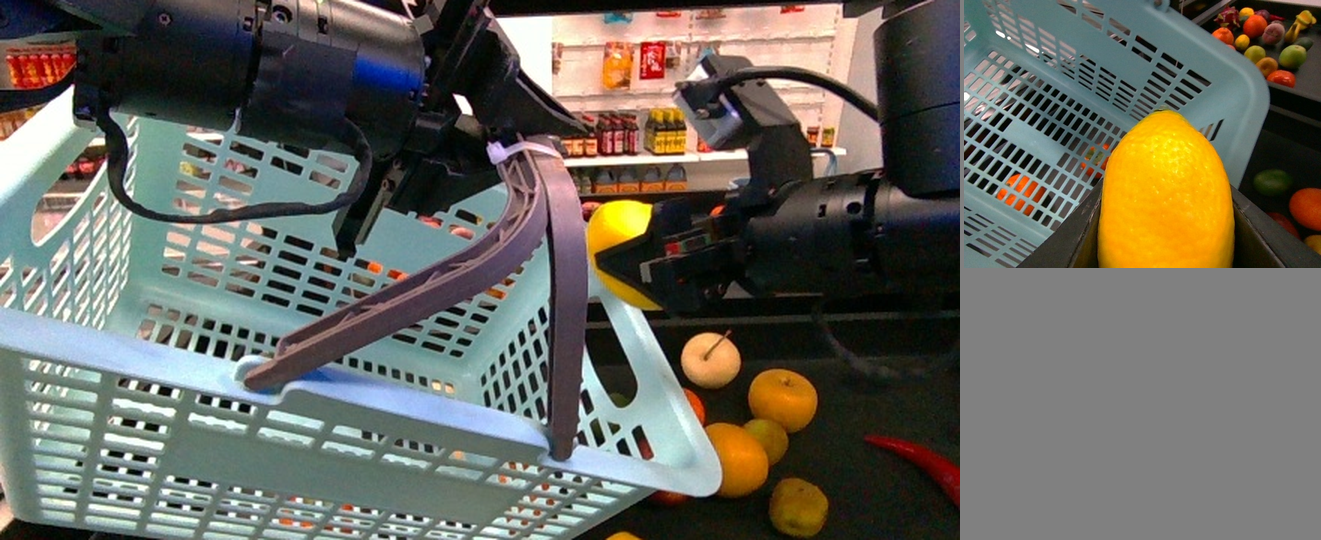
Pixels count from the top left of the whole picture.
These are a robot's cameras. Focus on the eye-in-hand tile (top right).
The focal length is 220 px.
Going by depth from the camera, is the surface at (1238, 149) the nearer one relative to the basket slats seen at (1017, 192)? yes
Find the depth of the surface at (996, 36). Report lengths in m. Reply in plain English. The surface at (996, 36) lies at roughly 0.324 m from the camera.
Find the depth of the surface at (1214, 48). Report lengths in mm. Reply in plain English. From where the picture was taken, the surface at (1214, 48) is about 194 mm away.
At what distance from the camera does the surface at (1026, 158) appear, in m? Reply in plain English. The camera is separated from the surface at (1026, 158) by 0.350 m.
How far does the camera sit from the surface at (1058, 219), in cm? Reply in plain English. From where the picture was taken, the surface at (1058, 219) is about 31.0 cm away.
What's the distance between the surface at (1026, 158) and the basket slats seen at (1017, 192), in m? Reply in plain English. The actual distance between the surface at (1026, 158) and the basket slats seen at (1017, 192) is close to 0.061 m.
